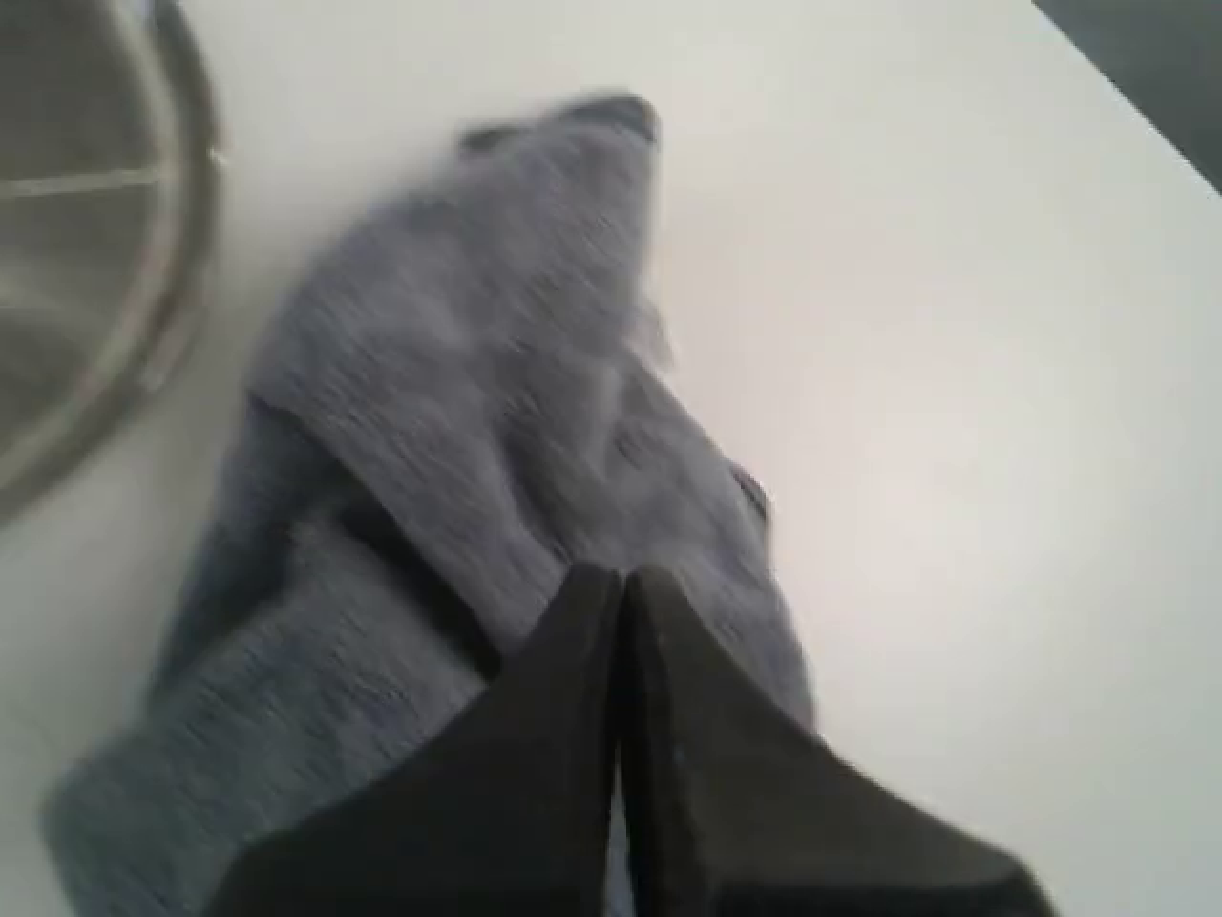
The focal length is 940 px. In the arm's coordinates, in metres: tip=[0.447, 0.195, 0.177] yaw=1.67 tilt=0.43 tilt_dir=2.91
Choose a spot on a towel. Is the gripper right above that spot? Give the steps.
Towel: pixel (461, 430)
Going straight down, the gripper lands at: (517, 547)
Gap right in the image ≈ -0.021 m
Gap up in the image ≈ 0.035 m
Image right, in the arm's axes = (cos(yaw), sin(yaw)) = (cos(1.67), sin(1.67)) = (-0.099, 0.995)
Image up, in the arm's axes = (-sin(yaw), cos(yaw)) = (-0.995, -0.099)
Move = gap right × image right + gap up × image up = -0.021 × (-0.099, 0.995) + 0.035 × (-0.995, -0.099) = (-0.033, -0.024) m
Goal = tip + move = (0.447, 0.195) + (-0.033, -0.024) = (0.414, 0.171) m
Length of the move = √((-0.033)² + (-0.024)²) = 0.041 m
Lined up (within 0.02 m)? 0.041 ≥ 0.02, so no
